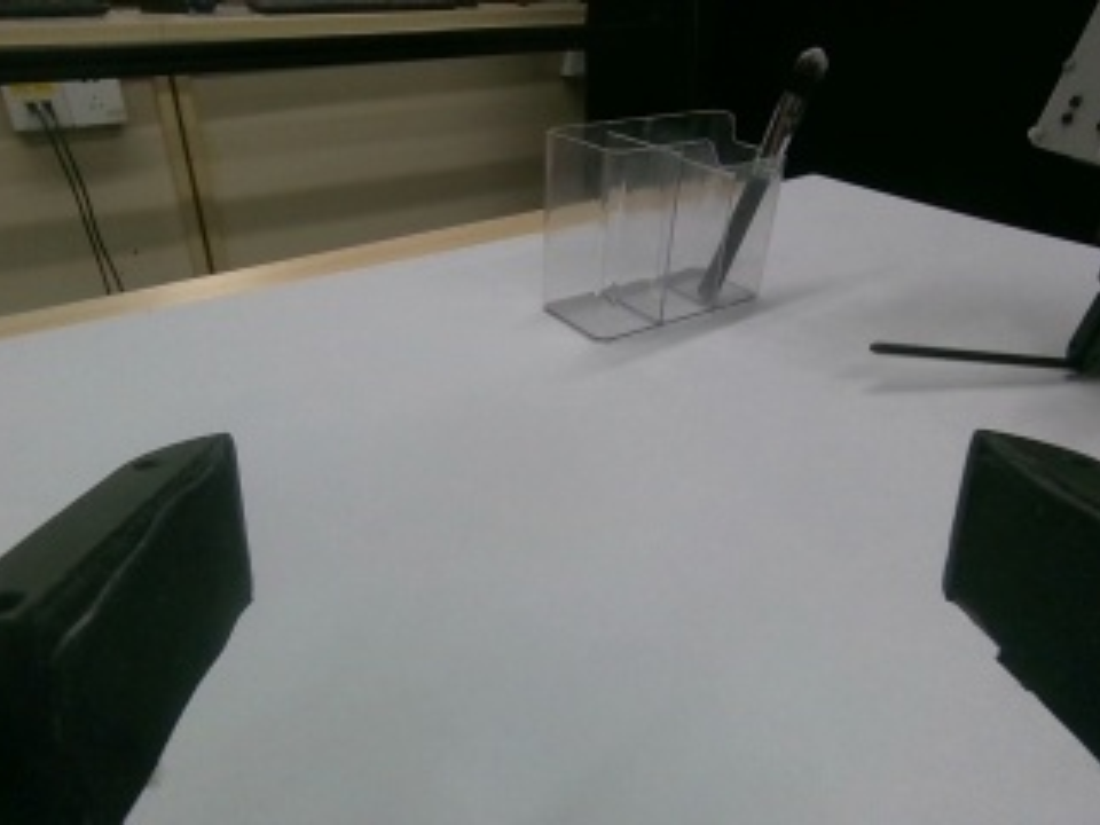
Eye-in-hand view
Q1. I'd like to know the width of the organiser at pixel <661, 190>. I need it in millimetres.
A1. 132 millimetres

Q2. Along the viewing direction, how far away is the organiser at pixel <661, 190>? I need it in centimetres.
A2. 37.0 centimetres

